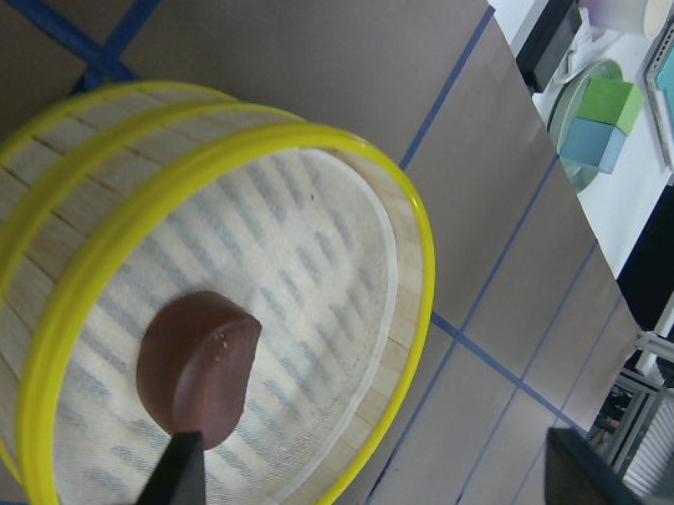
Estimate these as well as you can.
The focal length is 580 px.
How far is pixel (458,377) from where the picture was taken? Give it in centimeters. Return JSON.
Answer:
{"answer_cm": 67.9}
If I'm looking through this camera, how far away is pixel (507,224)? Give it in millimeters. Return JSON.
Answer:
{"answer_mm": 636}
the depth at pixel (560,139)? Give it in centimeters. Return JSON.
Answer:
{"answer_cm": 78.5}
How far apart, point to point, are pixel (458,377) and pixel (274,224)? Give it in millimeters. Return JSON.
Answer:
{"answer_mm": 465}
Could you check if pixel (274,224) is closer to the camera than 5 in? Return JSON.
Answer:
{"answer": false}
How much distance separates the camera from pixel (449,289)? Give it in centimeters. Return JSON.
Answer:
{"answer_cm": 59.5}
